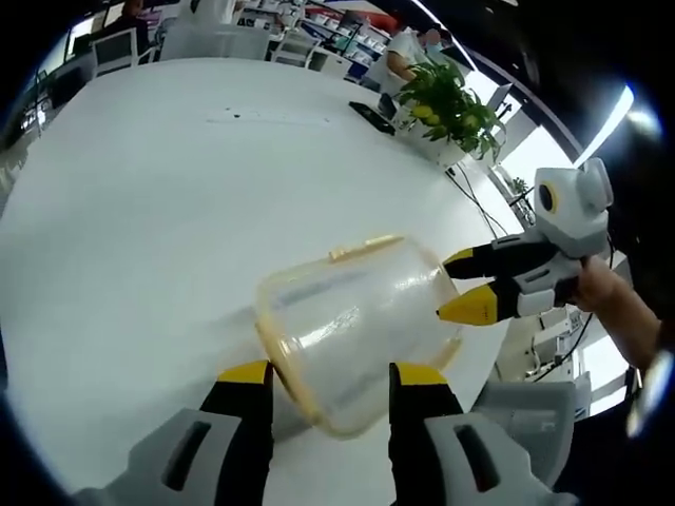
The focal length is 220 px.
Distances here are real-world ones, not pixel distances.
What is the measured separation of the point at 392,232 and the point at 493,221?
66.0cm

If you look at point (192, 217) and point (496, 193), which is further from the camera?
point (496, 193)

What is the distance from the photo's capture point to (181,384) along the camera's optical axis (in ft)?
0.386

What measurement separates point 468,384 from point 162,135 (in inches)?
22.56

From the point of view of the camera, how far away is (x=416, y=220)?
1.215 ft

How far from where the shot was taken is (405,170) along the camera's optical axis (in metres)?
0.472

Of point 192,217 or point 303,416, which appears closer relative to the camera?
point 303,416

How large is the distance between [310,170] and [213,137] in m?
0.156

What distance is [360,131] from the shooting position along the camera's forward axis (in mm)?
480

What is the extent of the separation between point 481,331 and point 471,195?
1.922ft

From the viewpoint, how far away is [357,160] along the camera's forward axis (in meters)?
0.383

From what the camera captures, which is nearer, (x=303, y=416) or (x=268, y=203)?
(x=303, y=416)

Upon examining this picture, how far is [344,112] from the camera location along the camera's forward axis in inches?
20.39

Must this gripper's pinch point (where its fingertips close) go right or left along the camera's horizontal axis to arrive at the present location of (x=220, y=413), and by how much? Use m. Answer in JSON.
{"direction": "left", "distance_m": 0.038}

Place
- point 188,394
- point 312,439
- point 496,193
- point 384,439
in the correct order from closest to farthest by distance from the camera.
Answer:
point 188,394 < point 312,439 < point 384,439 < point 496,193

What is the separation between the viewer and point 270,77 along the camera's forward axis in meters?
0.477

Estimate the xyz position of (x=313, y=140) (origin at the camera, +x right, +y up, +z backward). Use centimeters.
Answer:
(-3.6, 21.3, -35.5)

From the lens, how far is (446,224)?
0.435 meters

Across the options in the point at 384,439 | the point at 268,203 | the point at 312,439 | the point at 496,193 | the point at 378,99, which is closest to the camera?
the point at 312,439

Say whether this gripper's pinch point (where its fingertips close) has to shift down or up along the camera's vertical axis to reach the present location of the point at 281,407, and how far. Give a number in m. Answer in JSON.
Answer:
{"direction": "down", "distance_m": 0.064}

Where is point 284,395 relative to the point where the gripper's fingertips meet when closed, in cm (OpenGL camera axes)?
(-3.7, -5.6, -2.6)

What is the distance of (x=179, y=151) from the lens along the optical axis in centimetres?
21.4

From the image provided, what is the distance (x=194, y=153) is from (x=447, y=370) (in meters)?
0.435

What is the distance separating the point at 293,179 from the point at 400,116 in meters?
0.579

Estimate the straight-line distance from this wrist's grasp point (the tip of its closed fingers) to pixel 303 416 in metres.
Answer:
0.082

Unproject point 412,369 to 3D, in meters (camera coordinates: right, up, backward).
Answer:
(0.039, -0.053, -0.096)

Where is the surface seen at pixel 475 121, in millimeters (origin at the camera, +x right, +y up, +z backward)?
(403, 397, -449)
